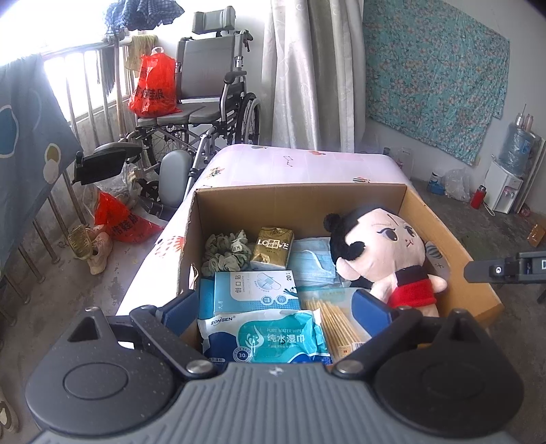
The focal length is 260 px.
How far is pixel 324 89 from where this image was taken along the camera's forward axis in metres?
1.168

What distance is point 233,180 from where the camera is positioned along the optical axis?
0.749 m

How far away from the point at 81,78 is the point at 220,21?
43.34 inches

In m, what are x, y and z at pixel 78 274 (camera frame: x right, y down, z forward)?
(-0.979, 0.214, 0.990)

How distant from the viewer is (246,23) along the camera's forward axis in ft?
4.820

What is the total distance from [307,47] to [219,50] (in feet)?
2.815

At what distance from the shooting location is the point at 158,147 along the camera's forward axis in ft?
4.959

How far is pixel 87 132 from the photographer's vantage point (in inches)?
49.88

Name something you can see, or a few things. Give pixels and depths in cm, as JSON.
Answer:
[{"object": "cardboard box", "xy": [300, 201], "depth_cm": 42.1}, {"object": "wet wipes pack", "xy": [269, 336], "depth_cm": 27.6}, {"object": "pale blue plaster box", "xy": [256, 293], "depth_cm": 33.1}, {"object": "gold packet", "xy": [273, 247], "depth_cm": 40.9}]

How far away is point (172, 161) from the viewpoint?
3.507ft

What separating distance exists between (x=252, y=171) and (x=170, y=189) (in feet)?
1.444

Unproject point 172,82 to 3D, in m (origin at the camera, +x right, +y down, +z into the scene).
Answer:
(-0.590, -0.865, 1.211)

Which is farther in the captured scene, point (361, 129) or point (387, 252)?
point (361, 129)

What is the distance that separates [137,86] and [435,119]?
2010mm

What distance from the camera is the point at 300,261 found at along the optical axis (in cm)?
41.1

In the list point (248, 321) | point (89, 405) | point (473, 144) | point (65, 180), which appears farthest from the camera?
point (473, 144)

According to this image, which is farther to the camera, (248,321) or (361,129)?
(361,129)

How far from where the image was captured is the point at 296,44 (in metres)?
0.932
